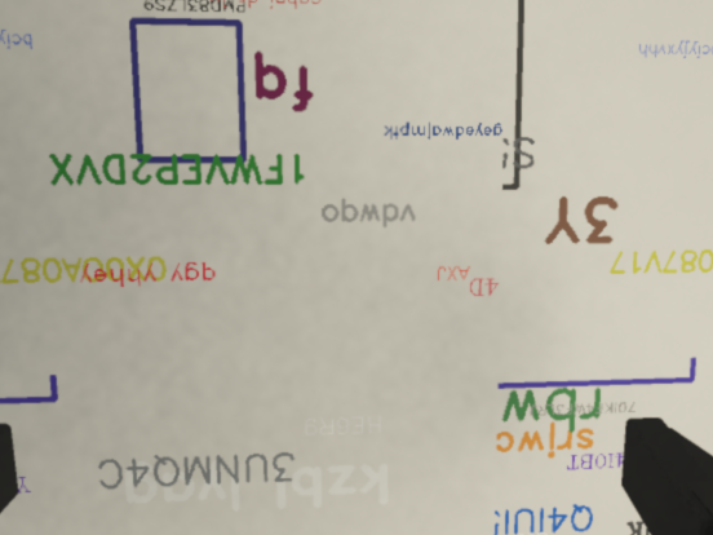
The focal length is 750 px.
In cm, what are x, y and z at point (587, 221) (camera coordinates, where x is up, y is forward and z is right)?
(0.9, 15.2, 4.8)

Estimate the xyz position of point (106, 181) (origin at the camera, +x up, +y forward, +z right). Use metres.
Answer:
(0.017, 0.149, -0.048)

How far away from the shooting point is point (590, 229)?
15.3 cm

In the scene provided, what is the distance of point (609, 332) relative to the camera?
15.7 centimetres

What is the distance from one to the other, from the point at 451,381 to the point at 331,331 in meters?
0.028

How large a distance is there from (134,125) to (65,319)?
0.134ft

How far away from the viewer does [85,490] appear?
160mm

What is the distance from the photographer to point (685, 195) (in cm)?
15.2

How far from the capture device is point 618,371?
0.158 metres

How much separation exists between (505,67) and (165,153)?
6.8 cm

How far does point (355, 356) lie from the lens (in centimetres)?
15.6

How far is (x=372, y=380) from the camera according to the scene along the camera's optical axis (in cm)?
15.7

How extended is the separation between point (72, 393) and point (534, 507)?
0.100m

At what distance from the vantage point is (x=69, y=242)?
15.1 centimetres

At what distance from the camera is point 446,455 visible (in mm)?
161

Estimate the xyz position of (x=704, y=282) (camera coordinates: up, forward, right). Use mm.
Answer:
(-3, 155, 74)
